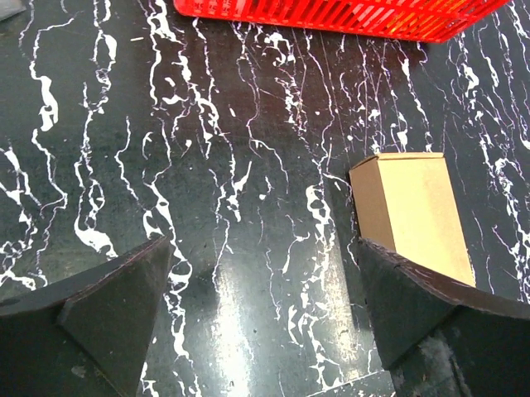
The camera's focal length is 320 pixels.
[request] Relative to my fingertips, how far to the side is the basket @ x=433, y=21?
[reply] 21.0 centimeters right
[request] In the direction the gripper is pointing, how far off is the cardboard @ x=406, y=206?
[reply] about 12.4 centimeters
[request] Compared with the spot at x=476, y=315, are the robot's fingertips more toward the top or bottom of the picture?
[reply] top
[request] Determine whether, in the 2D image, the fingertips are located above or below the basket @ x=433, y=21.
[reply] below
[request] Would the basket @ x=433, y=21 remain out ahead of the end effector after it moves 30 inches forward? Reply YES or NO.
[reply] NO
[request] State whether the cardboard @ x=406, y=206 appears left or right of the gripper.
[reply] right
